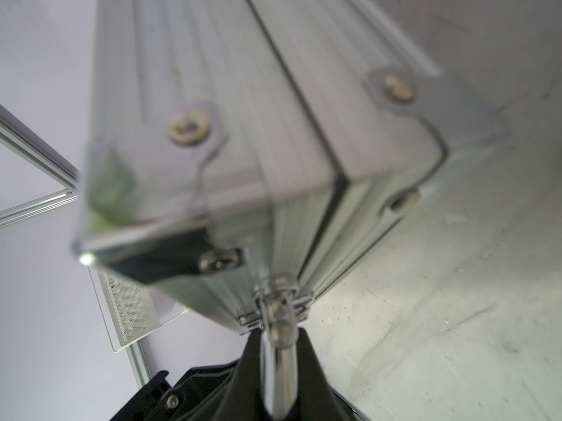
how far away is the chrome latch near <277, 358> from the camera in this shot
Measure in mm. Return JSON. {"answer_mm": 63}
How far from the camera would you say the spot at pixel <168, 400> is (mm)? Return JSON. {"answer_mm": 150}
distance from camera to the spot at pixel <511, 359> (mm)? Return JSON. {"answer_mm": 105}
